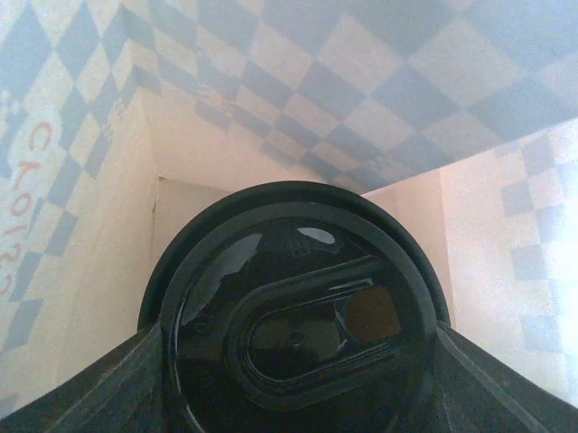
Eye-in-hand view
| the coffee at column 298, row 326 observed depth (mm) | 92 |
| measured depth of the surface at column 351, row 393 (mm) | 91 |
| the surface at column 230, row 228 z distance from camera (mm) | 89 |
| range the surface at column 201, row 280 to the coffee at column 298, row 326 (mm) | 28 |
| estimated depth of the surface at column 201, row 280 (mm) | 89 |
